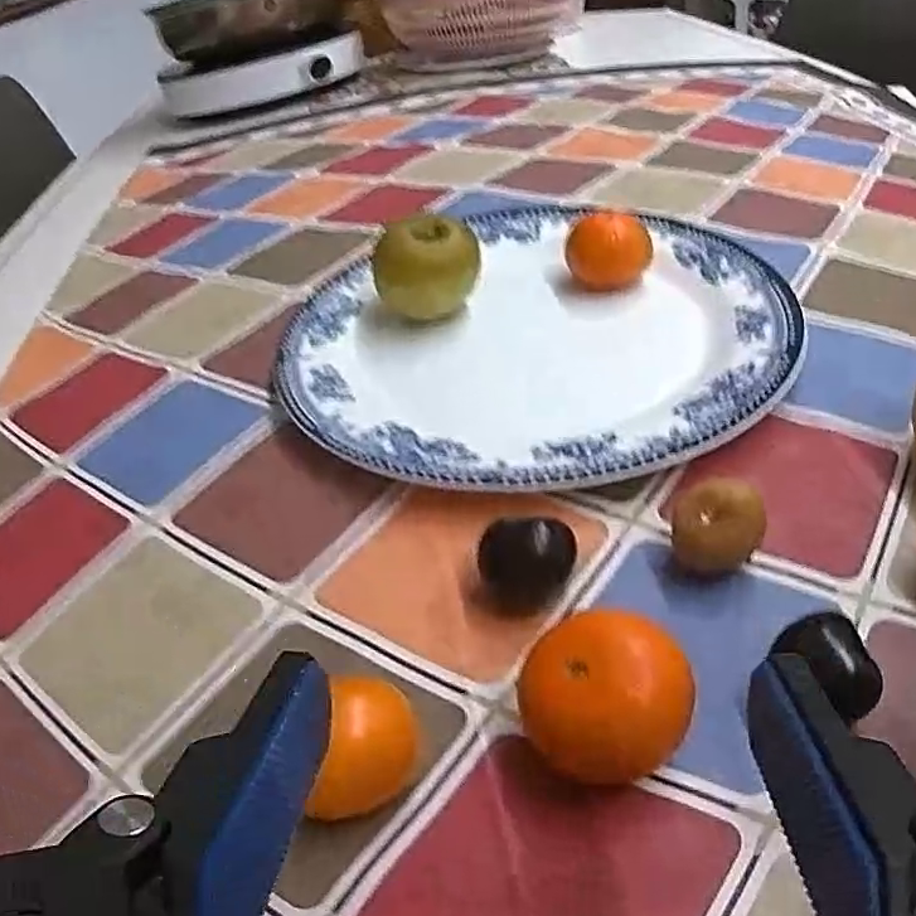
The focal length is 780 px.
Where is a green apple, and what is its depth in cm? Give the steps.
Position in the image: (423, 261)
Opposite edges: (372, 267), (479, 267)
Span in pixels = 479 − 372 = 107 px
Real span ≈ 4.5 cm
Distance = focal length × real span / span in pixels = 780 × 4.5 / 107 = 32.8 cm
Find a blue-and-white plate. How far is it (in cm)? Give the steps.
Position in the image: (549, 387)
Opposite edges: (281, 347), (803, 347)
Span in pixels = 803 − 281 = 522 px
Real span ≈ 21.0 cm
Distance = focal length × real span / span in pixels = 780 × 21.0 / 522 = 31.4 cm
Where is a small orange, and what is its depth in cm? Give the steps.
Position in the image: (606, 688)
Opposite edges: (539, 753), (673, 640)
Span in pixels = √((673 − 539)² + (753 − 640)²) = 175 px
Real span ≈ 3.8 cm
Distance = focal length × real span / span in pixels = 780 × 3.8 / 175 = 16.9 cm
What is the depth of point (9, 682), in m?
0.20
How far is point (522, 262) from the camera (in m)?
0.37
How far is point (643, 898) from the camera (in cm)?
14.9
